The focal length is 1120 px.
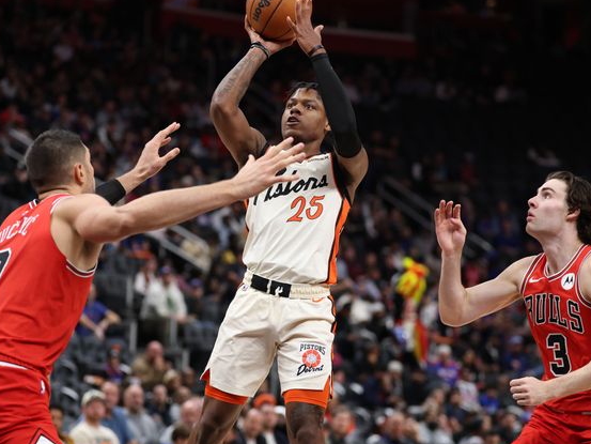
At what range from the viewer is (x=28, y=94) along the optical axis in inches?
815

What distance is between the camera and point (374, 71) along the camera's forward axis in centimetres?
2840

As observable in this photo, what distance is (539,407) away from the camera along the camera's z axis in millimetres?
6293

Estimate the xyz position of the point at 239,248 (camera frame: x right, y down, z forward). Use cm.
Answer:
(-92, 44, 1852)

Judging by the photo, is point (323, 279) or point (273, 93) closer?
point (323, 279)

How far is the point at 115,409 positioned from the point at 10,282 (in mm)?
7507

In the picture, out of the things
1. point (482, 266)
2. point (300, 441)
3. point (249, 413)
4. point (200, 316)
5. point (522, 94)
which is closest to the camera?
point (300, 441)

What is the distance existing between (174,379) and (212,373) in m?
7.34

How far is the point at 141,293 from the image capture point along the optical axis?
16458 millimetres

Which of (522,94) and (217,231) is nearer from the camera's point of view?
(217,231)

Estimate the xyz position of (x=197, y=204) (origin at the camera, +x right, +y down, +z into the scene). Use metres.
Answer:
(-0.42, -0.07, 4.75)

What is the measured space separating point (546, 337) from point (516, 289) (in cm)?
40

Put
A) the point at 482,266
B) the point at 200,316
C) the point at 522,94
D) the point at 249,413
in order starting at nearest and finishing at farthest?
the point at 249,413, the point at 200,316, the point at 482,266, the point at 522,94

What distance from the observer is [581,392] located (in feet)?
19.2

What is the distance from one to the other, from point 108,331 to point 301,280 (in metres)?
9.61

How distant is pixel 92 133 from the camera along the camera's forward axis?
65.9 feet

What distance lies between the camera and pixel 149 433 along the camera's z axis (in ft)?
40.9

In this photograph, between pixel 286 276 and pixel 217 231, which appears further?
pixel 217 231

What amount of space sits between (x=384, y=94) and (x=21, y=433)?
23654mm

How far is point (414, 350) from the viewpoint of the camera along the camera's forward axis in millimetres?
18037

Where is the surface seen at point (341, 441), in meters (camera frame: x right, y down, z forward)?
(0.55, 2.62, 13.35)

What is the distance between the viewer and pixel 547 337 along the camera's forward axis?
20.4ft

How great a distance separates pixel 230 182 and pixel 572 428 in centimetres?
247
